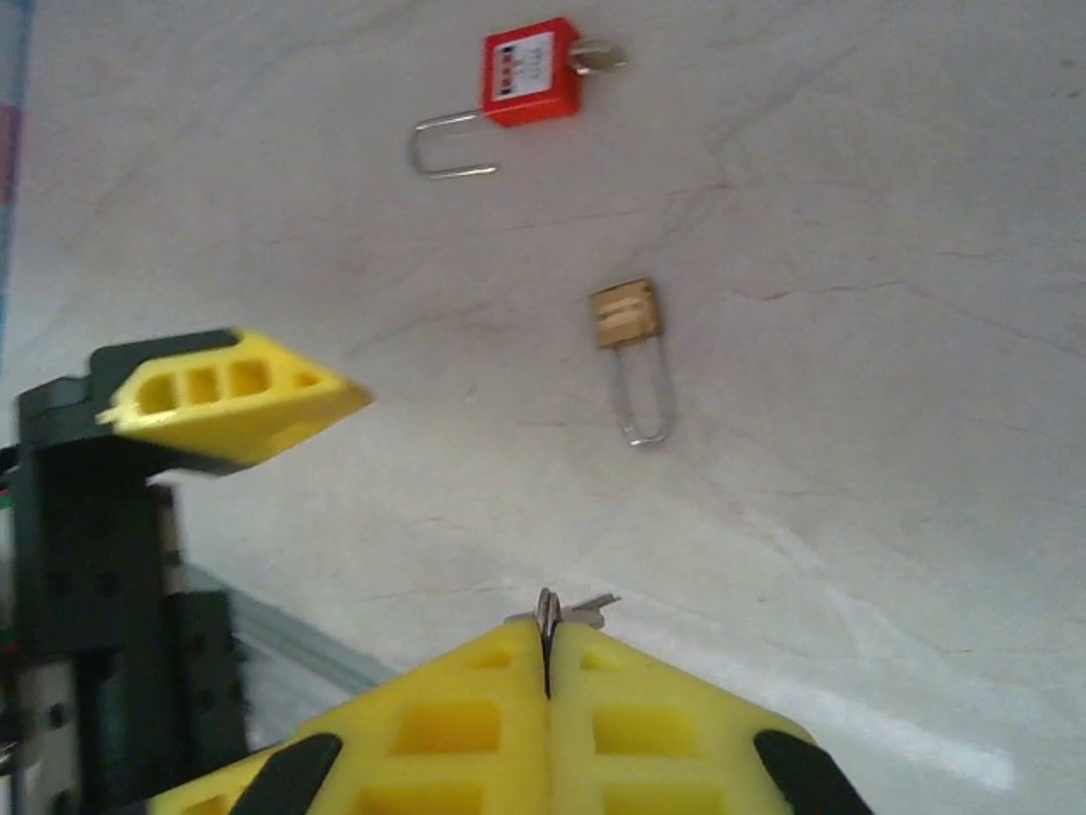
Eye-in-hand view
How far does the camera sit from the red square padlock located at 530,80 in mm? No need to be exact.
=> 311
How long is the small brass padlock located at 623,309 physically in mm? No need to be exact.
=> 72
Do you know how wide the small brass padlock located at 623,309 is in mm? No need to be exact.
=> 25
